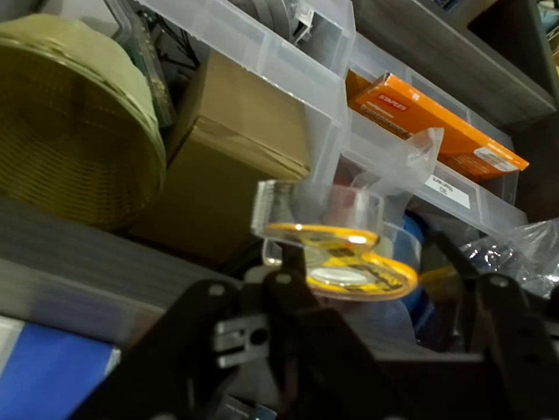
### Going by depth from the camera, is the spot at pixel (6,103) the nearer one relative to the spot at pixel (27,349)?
No

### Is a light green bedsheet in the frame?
No

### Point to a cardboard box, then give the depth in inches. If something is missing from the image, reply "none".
(230,140), 12.7 inches

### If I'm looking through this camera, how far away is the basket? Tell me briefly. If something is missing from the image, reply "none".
Depth: 15.8 inches.

